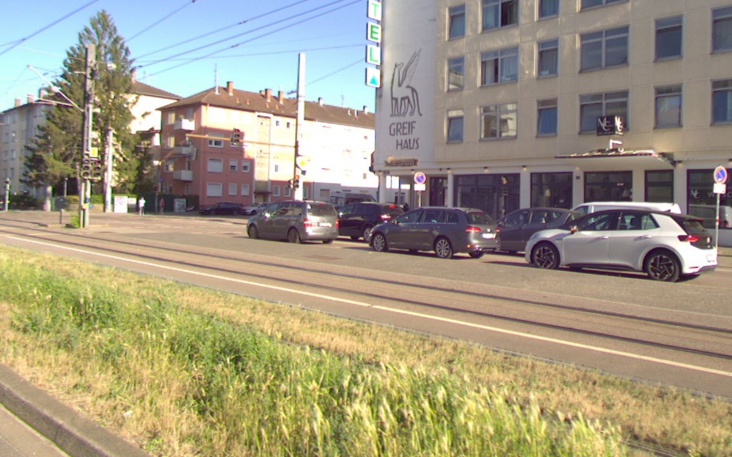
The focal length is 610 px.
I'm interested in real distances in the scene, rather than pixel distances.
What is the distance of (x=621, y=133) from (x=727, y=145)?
4.21 m

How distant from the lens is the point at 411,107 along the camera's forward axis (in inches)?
1382

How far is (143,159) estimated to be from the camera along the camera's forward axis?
212 feet

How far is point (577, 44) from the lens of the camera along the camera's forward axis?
26948 millimetres

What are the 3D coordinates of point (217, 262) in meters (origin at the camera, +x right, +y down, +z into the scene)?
(-3.11, 0.69, 13.21)

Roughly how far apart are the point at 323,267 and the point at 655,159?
18.1 metres

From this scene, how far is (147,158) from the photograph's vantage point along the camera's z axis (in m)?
64.5

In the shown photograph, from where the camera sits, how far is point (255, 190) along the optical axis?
74222mm

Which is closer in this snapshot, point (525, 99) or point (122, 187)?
point (525, 99)

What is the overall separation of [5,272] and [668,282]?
10.4 m

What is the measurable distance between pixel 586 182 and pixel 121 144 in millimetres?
50929

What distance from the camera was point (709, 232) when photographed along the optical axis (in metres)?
12.5

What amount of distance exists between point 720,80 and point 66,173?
6930 centimetres

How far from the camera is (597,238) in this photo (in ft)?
44.4

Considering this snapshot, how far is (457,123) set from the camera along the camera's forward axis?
3312 centimetres

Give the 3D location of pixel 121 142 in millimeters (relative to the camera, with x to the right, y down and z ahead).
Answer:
(-25090, -8741, 64271)

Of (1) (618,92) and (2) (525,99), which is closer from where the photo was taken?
(1) (618,92)

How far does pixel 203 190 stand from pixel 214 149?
4.72m

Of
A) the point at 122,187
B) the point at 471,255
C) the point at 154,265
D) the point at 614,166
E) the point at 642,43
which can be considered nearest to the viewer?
the point at 154,265

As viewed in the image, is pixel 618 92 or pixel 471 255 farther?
pixel 618 92

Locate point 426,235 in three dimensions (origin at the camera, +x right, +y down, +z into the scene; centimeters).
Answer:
(178, 18, 1784)

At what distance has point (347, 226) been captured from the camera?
82.7 feet

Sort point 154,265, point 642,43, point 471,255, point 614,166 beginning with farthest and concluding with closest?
point 614,166, point 642,43, point 471,255, point 154,265
